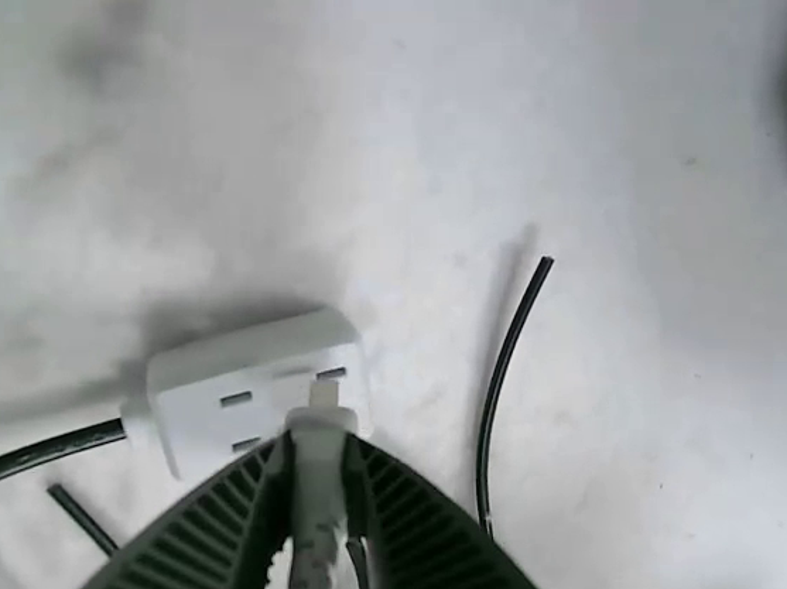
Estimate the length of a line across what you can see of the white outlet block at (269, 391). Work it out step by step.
Actual size: about 6.4 cm
Edges: (127, 431), (364, 366)
Size in the image = sqrt((364 - 127)^2 + (431 - 366)^2) = 246 px
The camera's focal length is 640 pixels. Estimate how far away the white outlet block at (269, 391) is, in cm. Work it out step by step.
Depth = focal length * actual size / size in the image = 640 * 6.4 / 246 = 16.7 cm
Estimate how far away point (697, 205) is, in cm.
18.1
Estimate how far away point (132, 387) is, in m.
0.165
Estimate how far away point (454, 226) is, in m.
0.166
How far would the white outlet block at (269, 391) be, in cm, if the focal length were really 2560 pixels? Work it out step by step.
Depth = focal length * actual size / size in the image = 2560 * 6.4 / 246 = 66.6 cm
